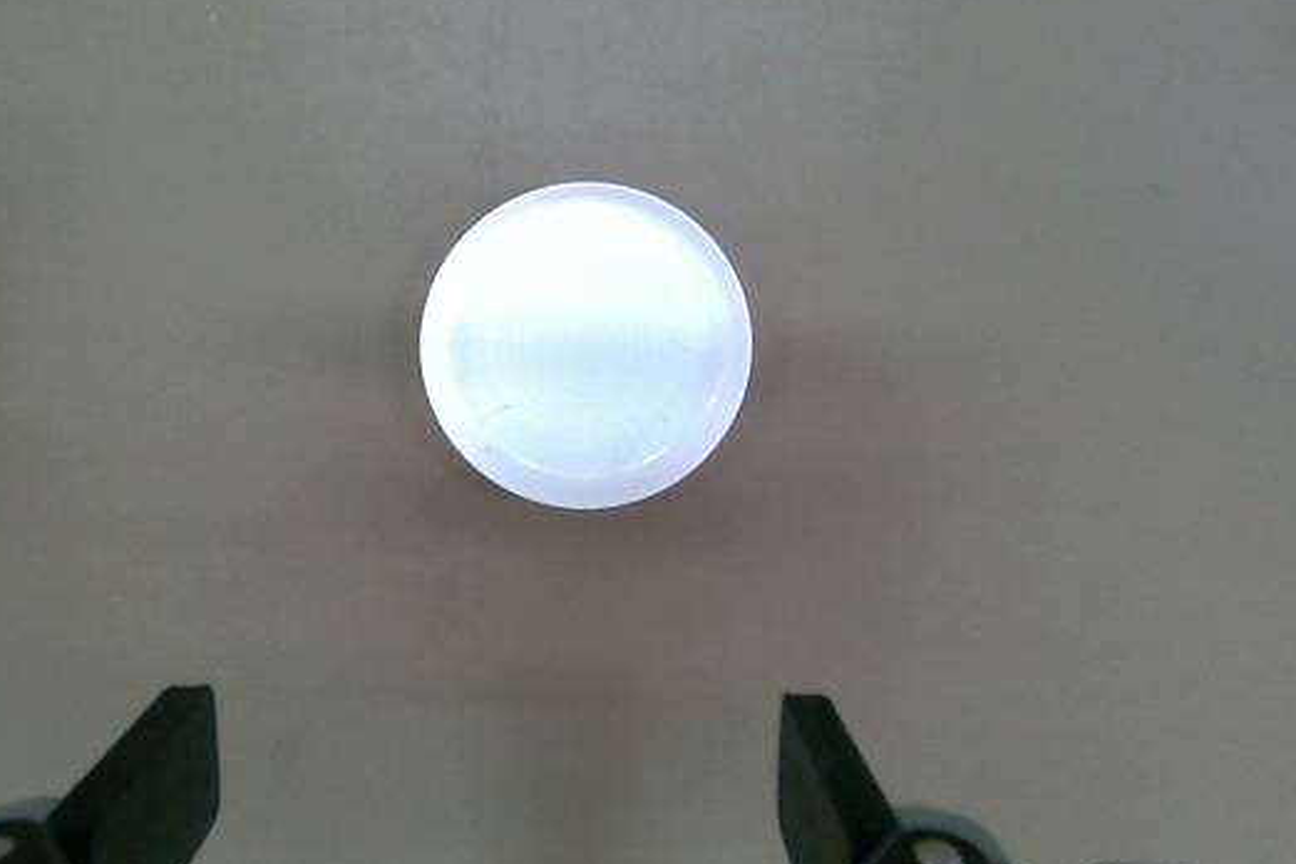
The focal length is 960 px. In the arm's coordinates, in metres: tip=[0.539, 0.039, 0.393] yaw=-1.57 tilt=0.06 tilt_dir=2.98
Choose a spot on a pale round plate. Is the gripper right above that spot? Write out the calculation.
Pale round plate: pixel (589, 324)
Going straight down, the gripper lands at: (550, 349)
Error right in the picture ≈ 0.022 m
Error up in the picture ≈ 0.015 m
Picture right, in the arm's axes = (cos(yaw), sin(yaw)) = (cos(-1.57), sin(-1.57)) = (0.001, -1.000)
Picture up, in the arm's axes = (-sin(yaw), cos(yaw)) = (1.000, 0.001)
Move = error right × picture right + error up × picture up = 0.022 × (0.001, -1.000) + 0.015 × (1.000, 0.001) = (0.015, -0.022) m
Target = tip + move = (0.539, 0.039) + (0.015, -0.022) = (0.554, 0.017) m
Distance to move = √(0.015² + (-0.022)²) = 0.027 m
Lined up (within 0.02 m)? 0.027 ≥ 0.02, so no
